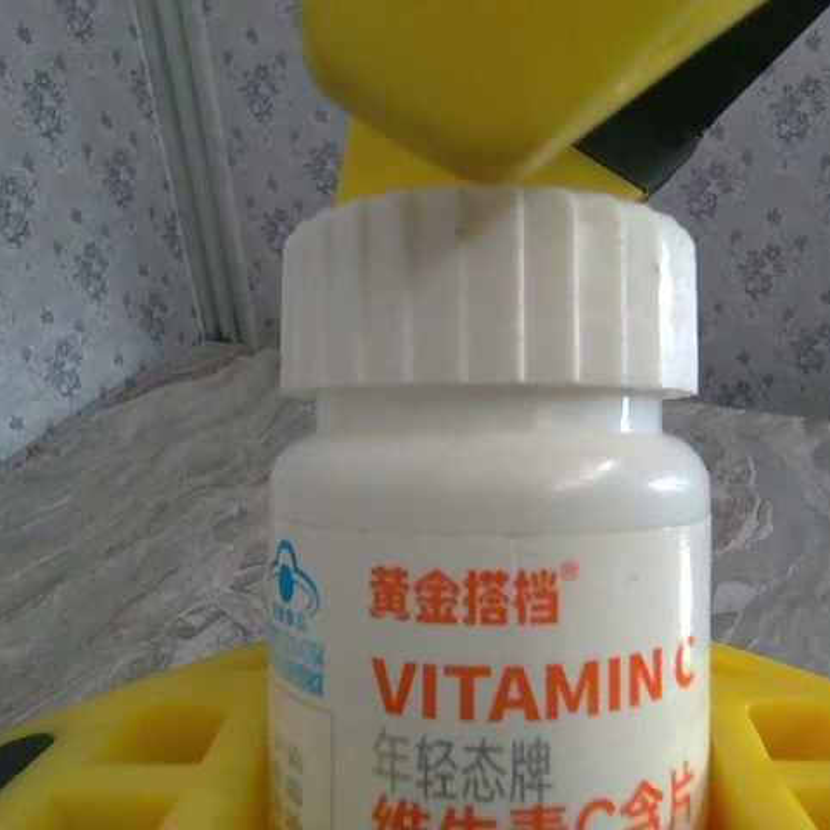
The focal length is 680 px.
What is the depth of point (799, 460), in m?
0.51
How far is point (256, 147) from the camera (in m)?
0.65
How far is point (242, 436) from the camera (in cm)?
53.2
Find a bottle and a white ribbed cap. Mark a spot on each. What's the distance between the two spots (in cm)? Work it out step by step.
Bottle: pixel (486, 590), depth ≈ 4.9 cm
White ribbed cap: pixel (486, 286), depth ≈ 5.0 cm
Gap in the image plane ≈ 2.2 cm
Depth gap = 5.0 - 4.9 = 0.1 cm
Straight-line distance = √(gap in the image plane² + depth gap²) = √(2.2² + 0.1²) = 2.2 cm
